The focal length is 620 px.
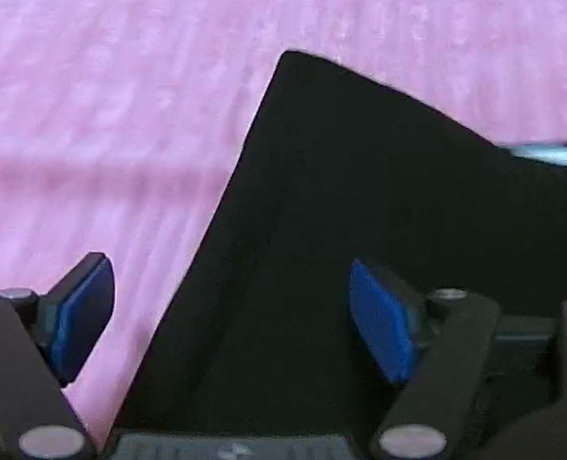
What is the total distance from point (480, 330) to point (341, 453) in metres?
0.040

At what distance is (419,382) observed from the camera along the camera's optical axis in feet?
0.268

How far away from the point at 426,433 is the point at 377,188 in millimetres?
130

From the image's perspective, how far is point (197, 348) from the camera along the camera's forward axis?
0.553ft

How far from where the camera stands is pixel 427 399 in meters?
0.077

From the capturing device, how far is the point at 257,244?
0.601 ft

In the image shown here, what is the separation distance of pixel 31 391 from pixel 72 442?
0.045 feet

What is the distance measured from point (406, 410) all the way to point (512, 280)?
120 mm

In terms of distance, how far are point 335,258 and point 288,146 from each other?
0.134ft

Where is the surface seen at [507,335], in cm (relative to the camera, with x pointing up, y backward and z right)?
(-1.9, -10.0, 3.8)

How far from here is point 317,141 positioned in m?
0.200

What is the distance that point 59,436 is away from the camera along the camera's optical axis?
6.7 cm

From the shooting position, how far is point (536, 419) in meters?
0.069

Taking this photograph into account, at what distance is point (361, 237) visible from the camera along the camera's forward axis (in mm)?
186

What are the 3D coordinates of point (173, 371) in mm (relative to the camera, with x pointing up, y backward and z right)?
(-39, -166, -29)

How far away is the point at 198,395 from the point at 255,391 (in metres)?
0.015

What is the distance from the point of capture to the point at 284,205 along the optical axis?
0.622 ft

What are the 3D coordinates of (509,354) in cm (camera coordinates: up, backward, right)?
(-2.2, -9.8, 3.8)
